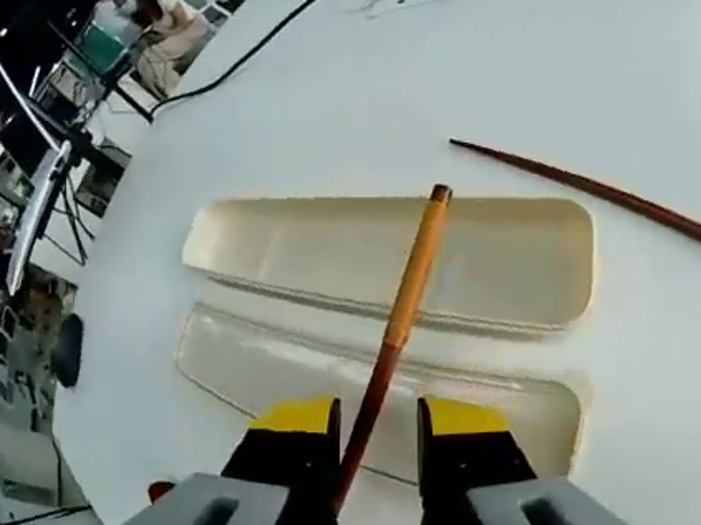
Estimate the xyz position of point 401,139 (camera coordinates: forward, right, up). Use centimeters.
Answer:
(20.0, 3.1, 7.4)

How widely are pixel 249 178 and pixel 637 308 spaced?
26.9 centimetres

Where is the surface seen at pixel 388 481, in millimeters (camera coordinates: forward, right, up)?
(129, 15, -95)

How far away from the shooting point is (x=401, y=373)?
0.15 meters

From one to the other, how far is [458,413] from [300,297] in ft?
0.38

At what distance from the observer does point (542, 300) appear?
12.5cm

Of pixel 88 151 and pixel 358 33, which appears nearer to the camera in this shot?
pixel 358 33

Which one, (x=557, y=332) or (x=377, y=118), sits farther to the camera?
(x=377, y=118)

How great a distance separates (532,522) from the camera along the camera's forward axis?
0.158ft

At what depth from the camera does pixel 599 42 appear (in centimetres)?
15.2

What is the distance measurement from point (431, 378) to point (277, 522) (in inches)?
3.86

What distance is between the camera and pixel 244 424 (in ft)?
0.58

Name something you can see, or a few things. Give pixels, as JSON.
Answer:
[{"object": "dark chopstick", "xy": [400, 318]}]

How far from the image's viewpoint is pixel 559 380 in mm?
111

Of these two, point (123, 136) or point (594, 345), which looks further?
point (123, 136)

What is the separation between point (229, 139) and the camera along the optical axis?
1.043ft

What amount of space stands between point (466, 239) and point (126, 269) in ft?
1.18

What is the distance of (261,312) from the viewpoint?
201mm
